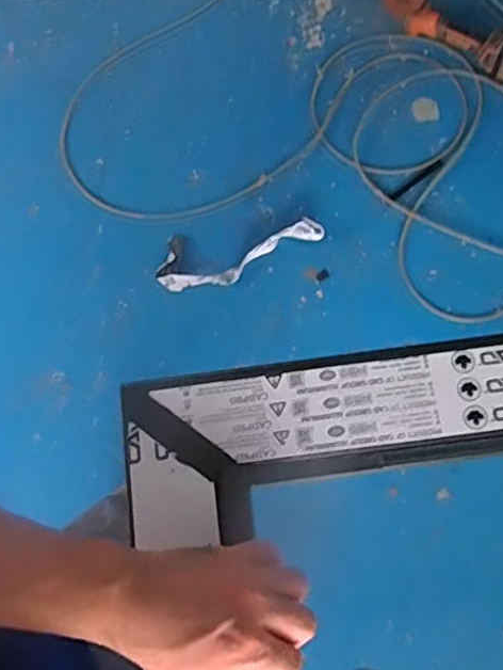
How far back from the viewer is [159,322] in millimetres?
1451

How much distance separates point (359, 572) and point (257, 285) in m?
0.64

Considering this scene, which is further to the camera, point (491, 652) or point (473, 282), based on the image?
point (473, 282)

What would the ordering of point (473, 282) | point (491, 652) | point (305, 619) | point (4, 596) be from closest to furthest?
point (4, 596)
point (305, 619)
point (491, 652)
point (473, 282)

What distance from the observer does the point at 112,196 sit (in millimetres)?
1537

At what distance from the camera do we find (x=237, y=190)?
1503mm

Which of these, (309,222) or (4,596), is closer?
(4,596)

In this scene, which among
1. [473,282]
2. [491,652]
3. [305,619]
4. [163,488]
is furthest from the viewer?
[473,282]

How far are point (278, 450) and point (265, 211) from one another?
41.40 inches

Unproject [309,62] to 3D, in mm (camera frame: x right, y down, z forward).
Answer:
(148, -694, 1569)

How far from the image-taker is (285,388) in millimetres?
505

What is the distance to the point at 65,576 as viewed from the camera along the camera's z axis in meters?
0.40

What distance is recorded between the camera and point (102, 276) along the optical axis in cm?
147.9

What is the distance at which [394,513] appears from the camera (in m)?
1.35

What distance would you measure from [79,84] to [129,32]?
0.635 feet

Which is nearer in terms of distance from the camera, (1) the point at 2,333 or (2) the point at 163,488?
(2) the point at 163,488

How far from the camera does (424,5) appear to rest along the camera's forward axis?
1501mm

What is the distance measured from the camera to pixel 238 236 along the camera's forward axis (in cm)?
146.1

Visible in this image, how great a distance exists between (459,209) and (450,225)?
1.89 inches

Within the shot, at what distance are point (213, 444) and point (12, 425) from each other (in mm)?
1051

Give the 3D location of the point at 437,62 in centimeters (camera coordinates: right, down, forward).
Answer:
(45.9, -67.1, 151.9)

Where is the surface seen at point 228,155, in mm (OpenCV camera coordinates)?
(-56, -443, 1535)

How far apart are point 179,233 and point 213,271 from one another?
0.431 ft
